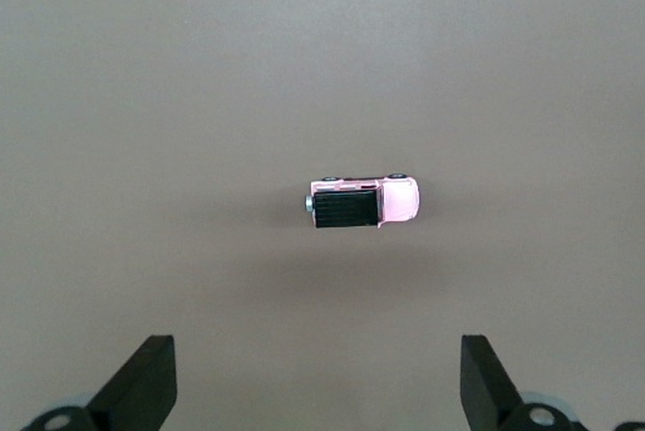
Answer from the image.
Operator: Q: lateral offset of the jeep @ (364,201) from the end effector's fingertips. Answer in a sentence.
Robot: The lateral shift required before the jaws line up with the jeep @ (364,201) is 2.5 centimeters right.
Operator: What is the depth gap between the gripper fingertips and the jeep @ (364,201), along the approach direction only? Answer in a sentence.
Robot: The approach depth from the fingertips to the jeep @ (364,201) is about 37.5 centimeters.
